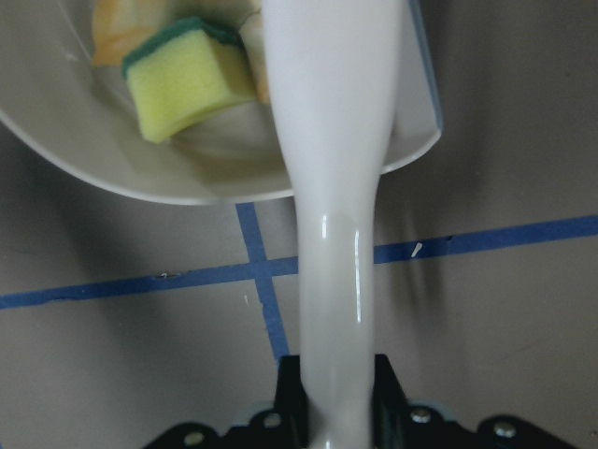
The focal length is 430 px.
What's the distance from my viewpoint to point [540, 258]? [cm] Around 20.8 cm
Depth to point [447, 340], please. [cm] Around 23.1 cm
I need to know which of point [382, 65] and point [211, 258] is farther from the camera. Point [211, 258]
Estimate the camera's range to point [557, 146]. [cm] Around 19.1 cm
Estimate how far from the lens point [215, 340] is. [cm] Around 25.7 cm
